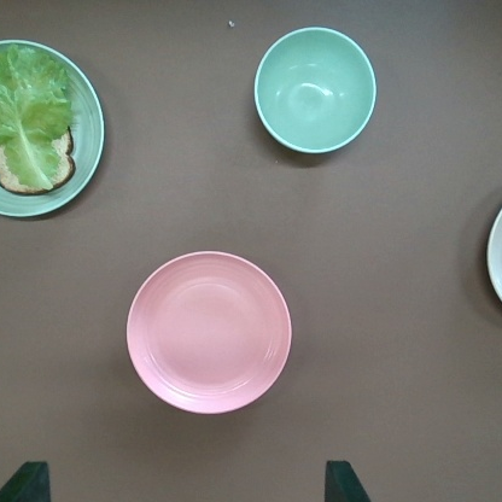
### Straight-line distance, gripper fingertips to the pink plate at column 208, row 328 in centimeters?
roughly 42.2 centimetres

